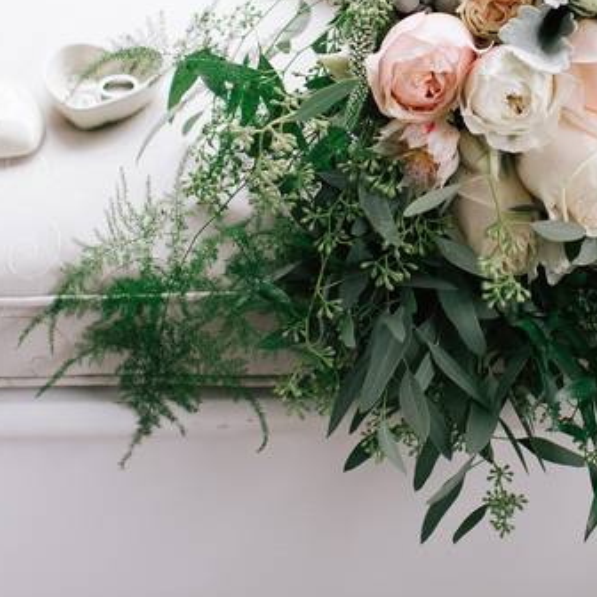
How big is the white rose at (494, 210) along its longest side? Answer: Around 74 millimeters.
Identify the one closer to the camera: the heart-shaped ceramic dish at (98, 84) or the white rose at (494, 210). Answer: The white rose.
Give your best guess for how wide the heart-shaped ceramic dish at (98, 84) is. Answer: Around 68 millimeters.
